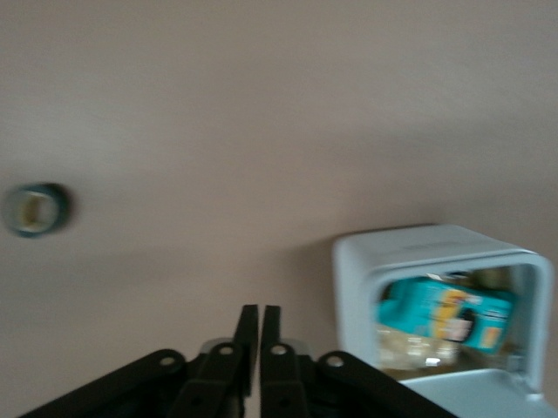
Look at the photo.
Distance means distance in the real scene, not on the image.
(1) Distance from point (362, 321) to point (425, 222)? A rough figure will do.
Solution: 0.15 meters
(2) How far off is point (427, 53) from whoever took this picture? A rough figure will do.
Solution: 0.33 meters
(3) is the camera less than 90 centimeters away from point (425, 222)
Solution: Yes
